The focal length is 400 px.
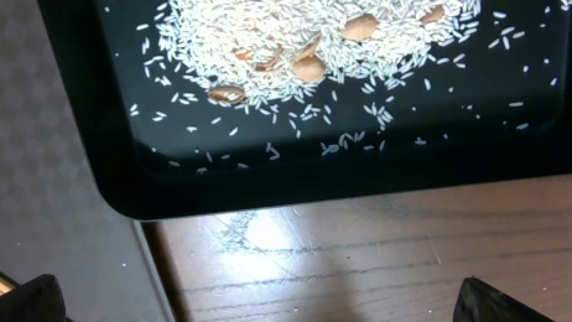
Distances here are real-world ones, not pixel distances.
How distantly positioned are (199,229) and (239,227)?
2.7 centimetres

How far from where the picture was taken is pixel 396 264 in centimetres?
27.5

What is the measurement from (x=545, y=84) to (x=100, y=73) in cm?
24.6

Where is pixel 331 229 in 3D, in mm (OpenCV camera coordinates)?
(29, 45, 266)

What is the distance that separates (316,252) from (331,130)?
0.086 meters

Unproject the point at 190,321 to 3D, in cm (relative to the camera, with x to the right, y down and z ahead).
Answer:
(-7.3, 12.1, 29.6)

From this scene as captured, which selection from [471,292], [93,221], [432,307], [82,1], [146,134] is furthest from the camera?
[432,307]

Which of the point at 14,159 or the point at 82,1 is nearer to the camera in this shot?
the point at 82,1

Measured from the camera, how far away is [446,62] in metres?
0.225

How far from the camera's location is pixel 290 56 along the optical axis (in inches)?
8.76

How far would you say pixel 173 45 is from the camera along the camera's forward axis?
8.80 inches

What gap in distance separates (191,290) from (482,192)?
205mm

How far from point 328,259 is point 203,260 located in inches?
3.40

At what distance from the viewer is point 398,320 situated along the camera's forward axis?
29.1 cm

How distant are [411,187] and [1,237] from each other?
0.278 m

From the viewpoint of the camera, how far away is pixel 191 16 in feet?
0.713

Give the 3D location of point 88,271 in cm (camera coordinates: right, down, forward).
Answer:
(-14.3, 8.1, 27.9)

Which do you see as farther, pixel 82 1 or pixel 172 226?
pixel 172 226

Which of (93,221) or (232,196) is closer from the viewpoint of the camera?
(232,196)

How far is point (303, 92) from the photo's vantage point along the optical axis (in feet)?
0.757

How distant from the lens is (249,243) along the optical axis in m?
0.272

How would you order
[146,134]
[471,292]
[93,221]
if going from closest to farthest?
[471,292], [146,134], [93,221]

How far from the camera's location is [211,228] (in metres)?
0.268
